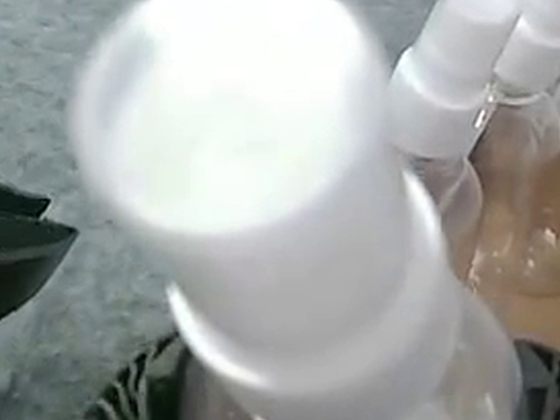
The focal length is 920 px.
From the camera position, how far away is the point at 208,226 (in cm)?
7.1

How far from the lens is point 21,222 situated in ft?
0.734

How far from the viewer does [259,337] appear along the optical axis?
0.087m

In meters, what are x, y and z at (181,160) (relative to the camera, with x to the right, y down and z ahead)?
(-0.007, -0.004, 0.072)

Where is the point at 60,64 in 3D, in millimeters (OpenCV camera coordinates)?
(-95, -64, 415)

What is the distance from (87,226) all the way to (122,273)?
0.027 meters

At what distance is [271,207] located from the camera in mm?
71

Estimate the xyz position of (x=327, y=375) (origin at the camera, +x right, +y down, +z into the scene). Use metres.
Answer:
(0.005, 0.016, 0.092)

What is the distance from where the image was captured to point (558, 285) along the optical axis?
338 millimetres

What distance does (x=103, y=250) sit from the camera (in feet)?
1.088

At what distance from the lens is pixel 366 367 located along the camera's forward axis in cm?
9.4

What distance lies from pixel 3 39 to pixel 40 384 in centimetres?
19.3

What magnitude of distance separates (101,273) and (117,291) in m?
0.011

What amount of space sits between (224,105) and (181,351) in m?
0.056

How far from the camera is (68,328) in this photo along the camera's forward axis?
30.5 cm

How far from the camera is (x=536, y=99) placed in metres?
0.247
